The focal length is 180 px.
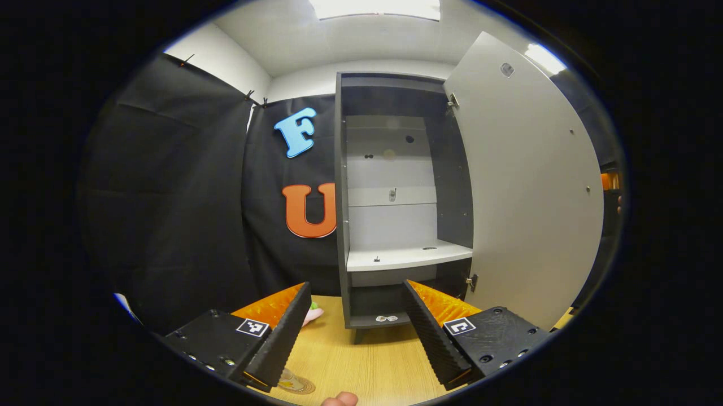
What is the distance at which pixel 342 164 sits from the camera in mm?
406

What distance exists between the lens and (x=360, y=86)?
423 mm

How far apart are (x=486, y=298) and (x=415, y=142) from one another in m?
0.670

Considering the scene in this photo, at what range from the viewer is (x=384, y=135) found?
68.2 cm

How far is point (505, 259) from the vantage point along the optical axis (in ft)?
0.890

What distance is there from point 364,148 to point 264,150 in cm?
58.5

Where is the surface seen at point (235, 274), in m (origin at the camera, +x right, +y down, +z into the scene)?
(-0.607, 0.384, 0.674)

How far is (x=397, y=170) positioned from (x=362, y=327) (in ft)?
2.000

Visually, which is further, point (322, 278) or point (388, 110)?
point (322, 278)

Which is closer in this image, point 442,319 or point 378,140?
point 442,319

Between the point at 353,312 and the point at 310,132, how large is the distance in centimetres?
97.8

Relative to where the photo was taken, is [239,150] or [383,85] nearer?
[383,85]

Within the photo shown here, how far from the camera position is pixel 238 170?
2.519ft

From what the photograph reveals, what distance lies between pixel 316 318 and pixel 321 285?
24.3 centimetres

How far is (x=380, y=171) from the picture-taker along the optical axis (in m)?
0.672

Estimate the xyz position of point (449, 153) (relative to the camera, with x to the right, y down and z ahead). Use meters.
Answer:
(0.292, -0.193, 0.516)

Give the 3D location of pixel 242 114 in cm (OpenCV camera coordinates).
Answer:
(-67.8, -59.7, 75.2)

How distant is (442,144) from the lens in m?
0.555

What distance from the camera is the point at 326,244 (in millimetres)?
807

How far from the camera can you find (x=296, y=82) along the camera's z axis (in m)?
1.413

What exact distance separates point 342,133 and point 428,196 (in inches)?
17.03

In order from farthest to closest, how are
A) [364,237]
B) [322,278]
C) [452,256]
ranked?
[322,278] → [364,237] → [452,256]

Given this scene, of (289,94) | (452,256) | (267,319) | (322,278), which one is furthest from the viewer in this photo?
(289,94)
